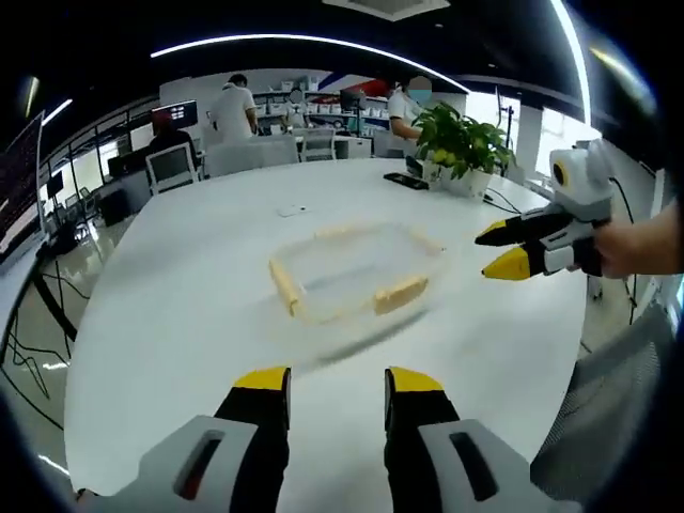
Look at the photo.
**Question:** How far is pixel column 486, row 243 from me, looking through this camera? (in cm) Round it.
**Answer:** 23 cm

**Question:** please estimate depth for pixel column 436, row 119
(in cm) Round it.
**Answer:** 60 cm

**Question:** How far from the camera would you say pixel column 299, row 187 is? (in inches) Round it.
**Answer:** 26 in

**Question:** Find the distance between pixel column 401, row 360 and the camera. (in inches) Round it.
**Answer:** 8 in

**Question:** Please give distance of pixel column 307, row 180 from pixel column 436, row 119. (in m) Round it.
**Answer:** 0.50 m

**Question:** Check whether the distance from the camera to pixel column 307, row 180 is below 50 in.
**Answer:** Yes

